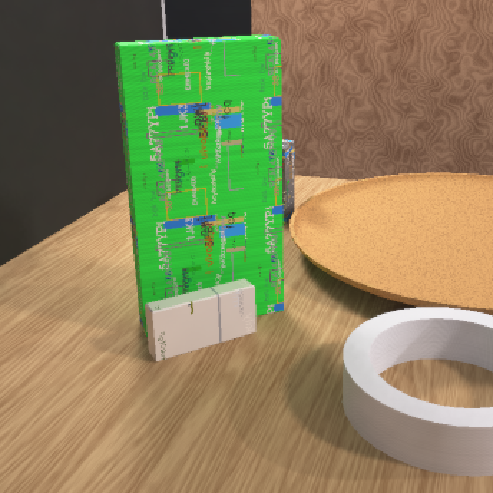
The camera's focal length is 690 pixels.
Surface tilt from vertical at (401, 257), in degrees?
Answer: 90°
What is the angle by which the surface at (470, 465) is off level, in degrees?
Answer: 90°
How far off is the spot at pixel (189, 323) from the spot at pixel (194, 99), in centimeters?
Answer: 11.7 centimetres
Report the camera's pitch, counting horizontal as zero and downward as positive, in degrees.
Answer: 23°
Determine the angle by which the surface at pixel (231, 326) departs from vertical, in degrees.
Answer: 0°
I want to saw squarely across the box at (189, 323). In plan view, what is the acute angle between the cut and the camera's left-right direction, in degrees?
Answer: 63°
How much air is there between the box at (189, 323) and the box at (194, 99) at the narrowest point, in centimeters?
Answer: 0.6 centimetres
